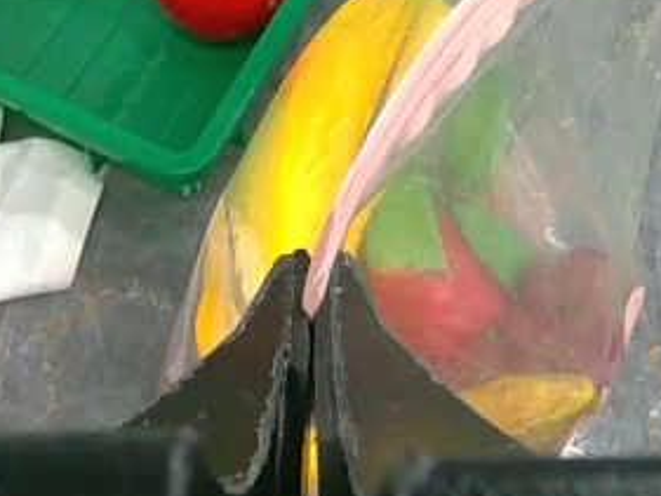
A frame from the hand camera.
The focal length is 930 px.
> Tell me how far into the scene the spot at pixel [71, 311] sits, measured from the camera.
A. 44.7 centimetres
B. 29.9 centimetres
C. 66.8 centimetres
A
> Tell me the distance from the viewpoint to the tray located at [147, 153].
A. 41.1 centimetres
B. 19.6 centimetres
A
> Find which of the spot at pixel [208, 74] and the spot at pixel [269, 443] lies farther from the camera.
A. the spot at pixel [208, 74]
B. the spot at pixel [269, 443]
A
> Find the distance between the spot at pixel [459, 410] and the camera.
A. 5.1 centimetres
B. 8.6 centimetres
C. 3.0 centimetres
B
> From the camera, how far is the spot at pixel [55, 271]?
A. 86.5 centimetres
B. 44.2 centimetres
B
